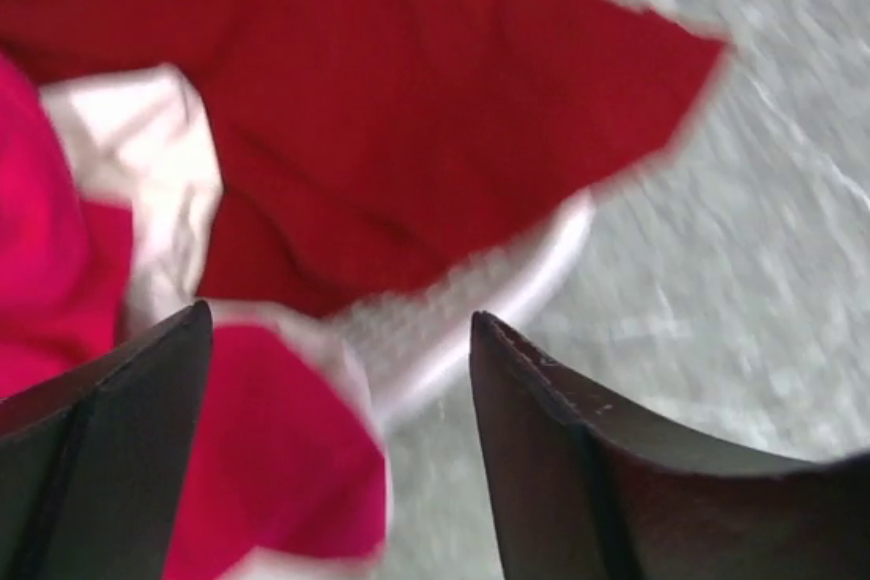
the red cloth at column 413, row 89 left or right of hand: right
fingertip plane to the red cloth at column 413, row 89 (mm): 103
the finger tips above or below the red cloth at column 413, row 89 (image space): below
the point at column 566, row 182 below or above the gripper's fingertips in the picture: above
